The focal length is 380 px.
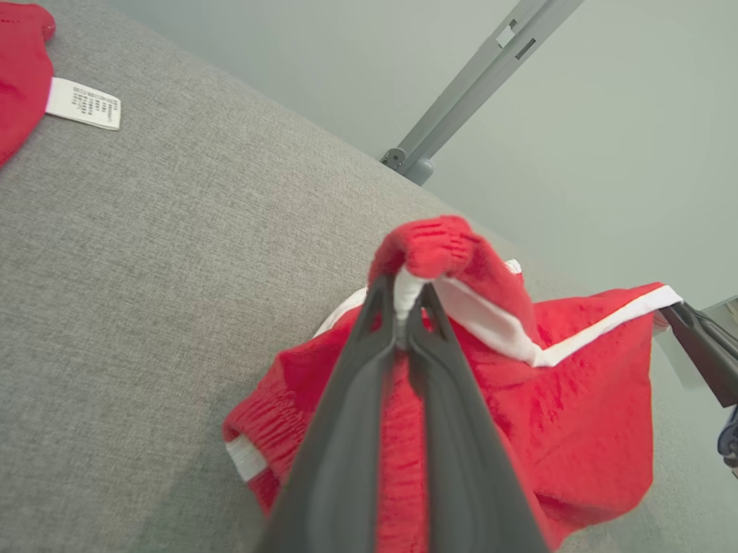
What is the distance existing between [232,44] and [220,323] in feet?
1.677

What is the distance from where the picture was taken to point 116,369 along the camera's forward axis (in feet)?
0.467

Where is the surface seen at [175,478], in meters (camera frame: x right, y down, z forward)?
(-0.069, 0.072, 0.137)

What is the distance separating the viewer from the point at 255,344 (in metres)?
0.177

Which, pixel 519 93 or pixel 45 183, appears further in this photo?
pixel 519 93

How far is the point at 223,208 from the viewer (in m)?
0.205

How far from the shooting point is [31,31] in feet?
0.596

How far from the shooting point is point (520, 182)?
694 millimetres

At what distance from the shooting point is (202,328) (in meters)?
0.167

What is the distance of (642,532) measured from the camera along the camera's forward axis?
274 millimetres

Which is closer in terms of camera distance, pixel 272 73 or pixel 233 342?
pixel 233 342

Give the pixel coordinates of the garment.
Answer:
(560, 415)

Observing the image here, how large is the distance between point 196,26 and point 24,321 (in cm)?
52.3

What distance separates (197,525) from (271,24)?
571 millimetres

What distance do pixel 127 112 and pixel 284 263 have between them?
0.116 metres

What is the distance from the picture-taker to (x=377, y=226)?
27.3 centimetres

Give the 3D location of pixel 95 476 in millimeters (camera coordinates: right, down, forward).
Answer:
(-89, 66, 125)
